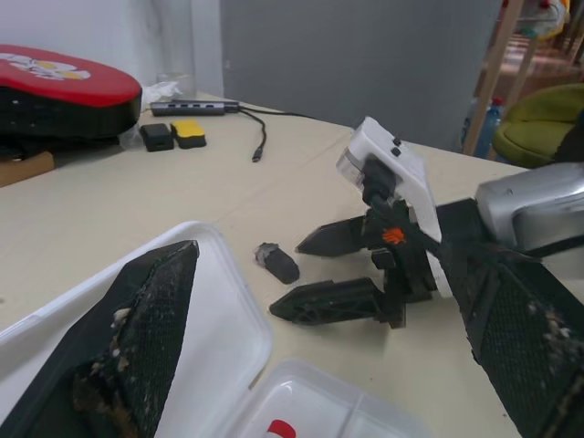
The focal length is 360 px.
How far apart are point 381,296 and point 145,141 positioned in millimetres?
392

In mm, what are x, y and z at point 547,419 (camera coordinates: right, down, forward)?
(45, 35, 63)

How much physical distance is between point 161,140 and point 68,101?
11.6 cm

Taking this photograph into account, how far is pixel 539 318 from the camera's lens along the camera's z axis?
0.209 ft

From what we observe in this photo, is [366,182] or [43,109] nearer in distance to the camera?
[366,182]

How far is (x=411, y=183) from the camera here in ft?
0.633

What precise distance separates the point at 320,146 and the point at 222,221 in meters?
0.232

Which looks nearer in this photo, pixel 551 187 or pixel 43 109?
pixel 551 187

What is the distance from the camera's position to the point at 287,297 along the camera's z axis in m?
0.238

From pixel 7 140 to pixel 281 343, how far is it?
1.237 feet

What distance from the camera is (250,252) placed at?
30.5cm

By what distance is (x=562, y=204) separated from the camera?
18.1 centimetres

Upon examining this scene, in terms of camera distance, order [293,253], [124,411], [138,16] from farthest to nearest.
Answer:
[138,16]
[293,253]
[124,411]

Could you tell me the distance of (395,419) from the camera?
0.200m

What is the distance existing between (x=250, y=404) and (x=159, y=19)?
664 mm

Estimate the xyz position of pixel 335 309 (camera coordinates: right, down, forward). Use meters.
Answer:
(0.026, 0.054, 0.220)

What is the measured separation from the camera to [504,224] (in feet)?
0.632

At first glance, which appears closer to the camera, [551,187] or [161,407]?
[161,407]

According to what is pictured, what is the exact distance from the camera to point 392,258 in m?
0.219

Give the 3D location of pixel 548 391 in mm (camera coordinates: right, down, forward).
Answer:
(45, 30, 62)

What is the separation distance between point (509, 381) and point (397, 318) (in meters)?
0.148

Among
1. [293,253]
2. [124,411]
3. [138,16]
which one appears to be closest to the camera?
[124,411]

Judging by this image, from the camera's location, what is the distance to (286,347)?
23.0cm
